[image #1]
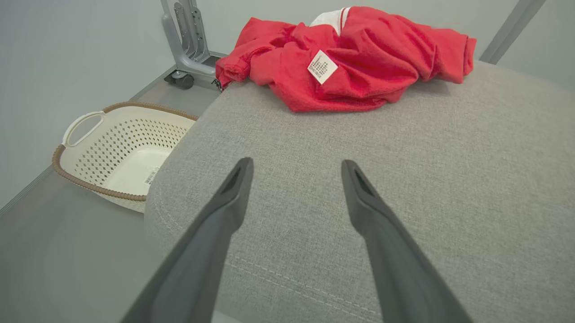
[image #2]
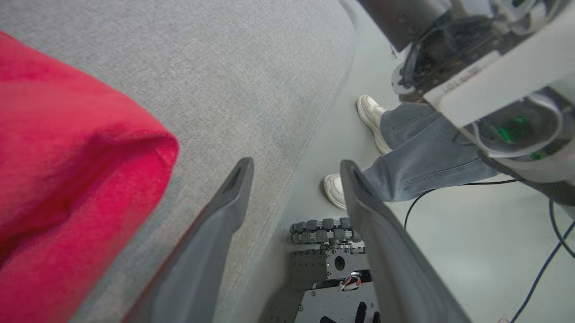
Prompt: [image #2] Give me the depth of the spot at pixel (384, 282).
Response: Close to 6.2cm.

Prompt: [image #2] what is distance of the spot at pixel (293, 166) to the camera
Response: Its depth is about 20.7cm.

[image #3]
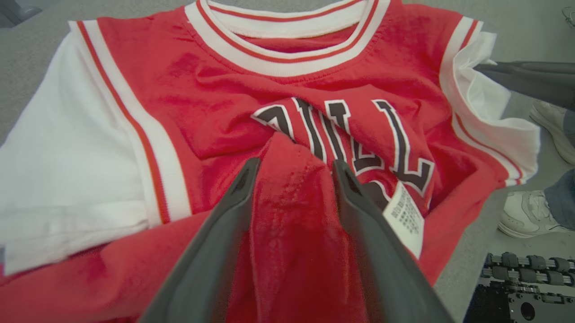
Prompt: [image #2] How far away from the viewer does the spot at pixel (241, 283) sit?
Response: 15.1cm from the camera.

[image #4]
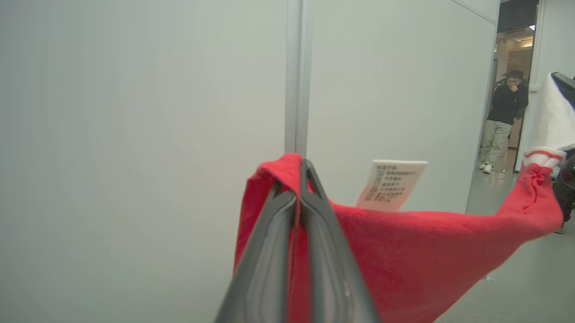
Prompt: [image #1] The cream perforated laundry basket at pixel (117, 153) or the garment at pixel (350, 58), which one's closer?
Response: Going with the garment.

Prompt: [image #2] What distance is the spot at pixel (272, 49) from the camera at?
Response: I'd estimate 24.3cm.

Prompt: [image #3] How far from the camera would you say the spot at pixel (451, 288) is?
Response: 15.4cm from the camera.

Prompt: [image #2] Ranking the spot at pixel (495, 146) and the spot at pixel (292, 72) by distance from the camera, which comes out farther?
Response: It's the spot at pixel (292, 72).

